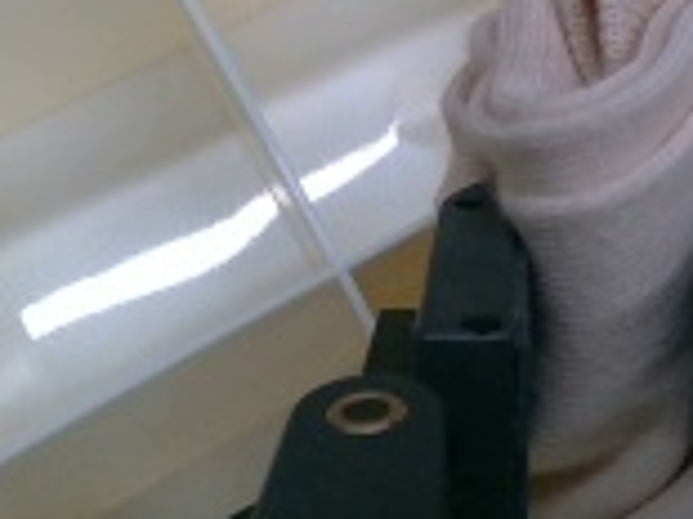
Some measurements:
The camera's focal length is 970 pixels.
point [252, 60] range from camera = 16.9 cm
point [637, 431] camera distance = 9.3 cm
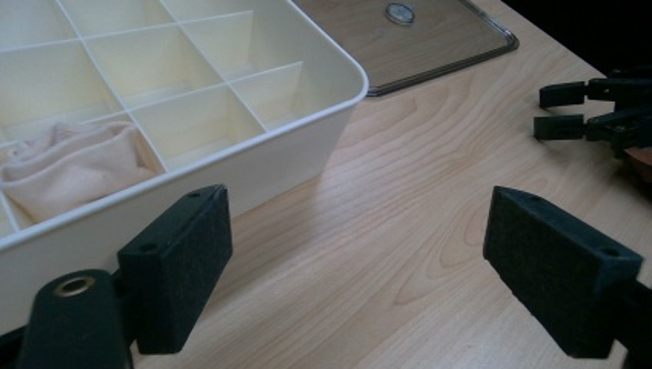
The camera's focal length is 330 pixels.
the cream divided tray at pixel [308, 145] range from camera = 18.3 cm
the folded pale pink cloth at pixel [74, 165] camera distance = 14.4 cm
